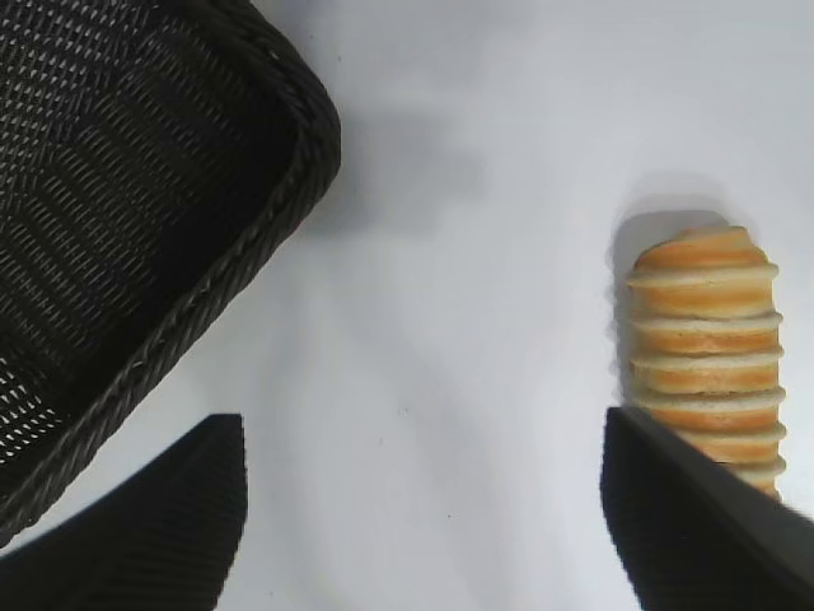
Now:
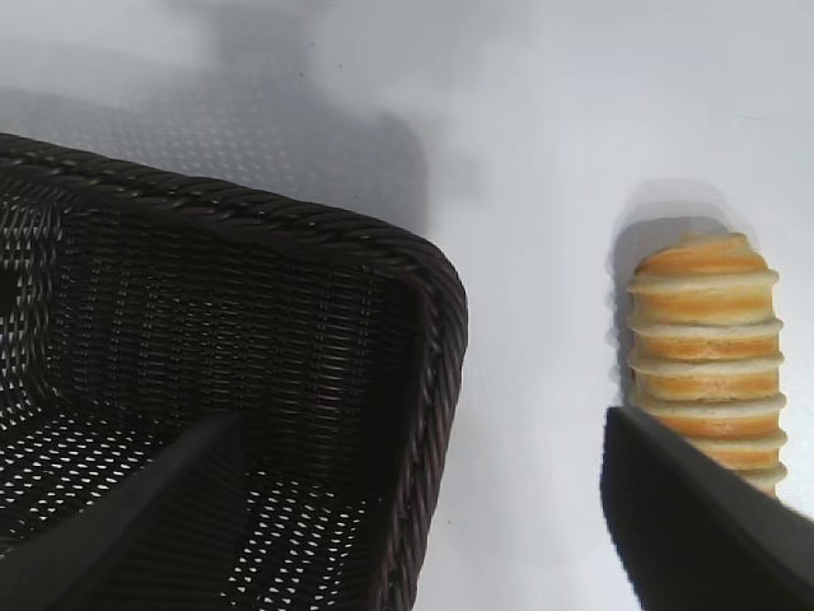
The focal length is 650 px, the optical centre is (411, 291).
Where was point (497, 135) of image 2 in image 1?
[497, 128]
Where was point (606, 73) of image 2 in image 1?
[606, 65]
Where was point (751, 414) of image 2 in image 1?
[750, 408]
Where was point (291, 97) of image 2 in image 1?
hidden
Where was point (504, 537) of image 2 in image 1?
[502, 531]
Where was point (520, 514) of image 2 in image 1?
[519, 508]
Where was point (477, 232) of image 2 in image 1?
[476, 225]
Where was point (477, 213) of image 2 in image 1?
[476, 206]
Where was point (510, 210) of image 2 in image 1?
[509, 203]
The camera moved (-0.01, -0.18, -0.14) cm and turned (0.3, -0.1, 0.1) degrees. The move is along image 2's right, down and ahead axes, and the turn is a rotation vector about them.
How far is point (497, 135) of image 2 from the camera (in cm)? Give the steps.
In image 1: (497, 128)
Lens distortion: small
With the camera's turn undone = (497, 128) rotated by (-0.3, 0.1, -0.1) degrees = (498, 131)
Disparity in y = 131 - 135 = -4 px, too small to triangulate
Depth ≈ 33.3 cm
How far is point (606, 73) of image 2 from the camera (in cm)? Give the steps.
In image 1: (606, 65)
Lens distortion: small
With the camera's turn undone = (606, 65) rotated by (-0.3, 0.1, -0.1) degrees = (606, 68)
Disparity in y = 68 - 73 = -5 px, too small to triangulate
Depth ≈ 32.1 cm
